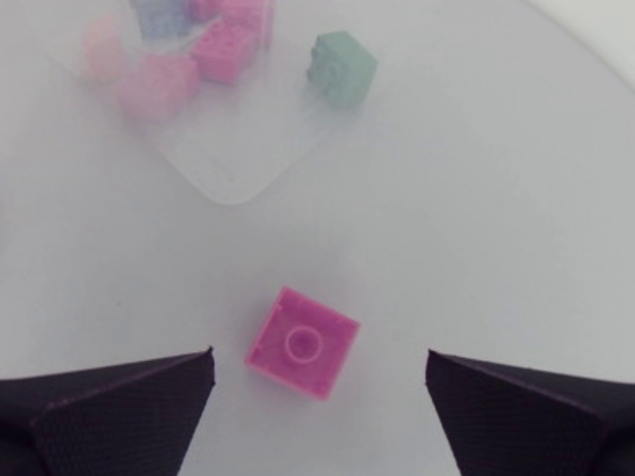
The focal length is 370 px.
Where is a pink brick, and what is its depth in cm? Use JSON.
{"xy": [304, 338], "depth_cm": 12.8}
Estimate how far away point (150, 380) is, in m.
0.07
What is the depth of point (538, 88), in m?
0.25
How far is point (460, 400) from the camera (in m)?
0.08
